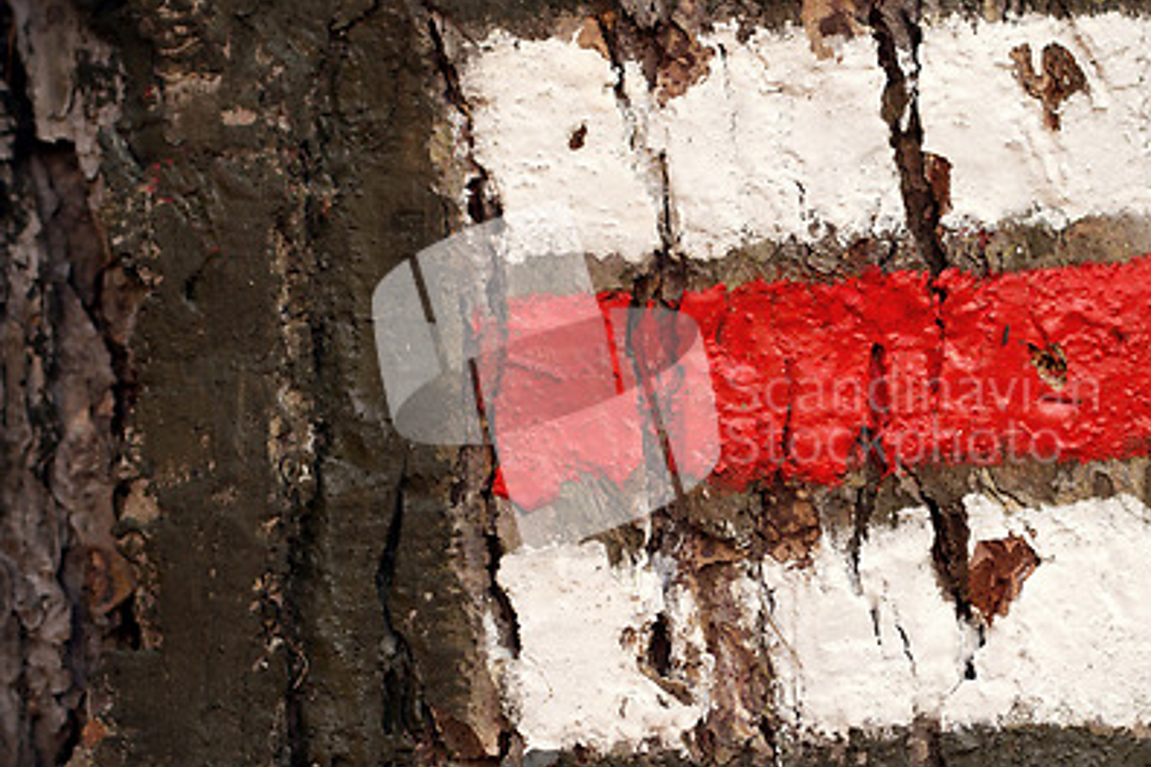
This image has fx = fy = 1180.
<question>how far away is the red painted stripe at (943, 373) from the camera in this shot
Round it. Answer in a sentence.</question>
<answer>Along the camera's viewing axis, the red painted stripe at (943, 373) is 0.16 meters out.</answer>
